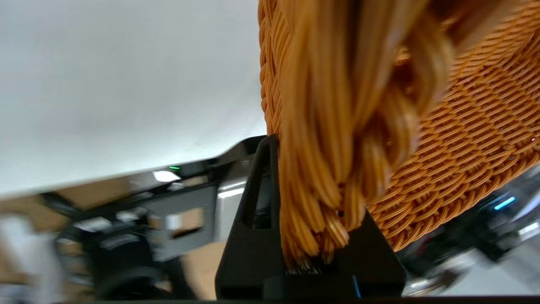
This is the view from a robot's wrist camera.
Using depth, how far is the point at 105,278 from the point at 45,204? -> 0.110 m
Quick one: the point at 64,44 or the point at 105,136, which is farther out from the camera? -> the point at 105,136
How long would a straight line from the point at 215,173 to the point at 105,136 be? -> 0.160 m
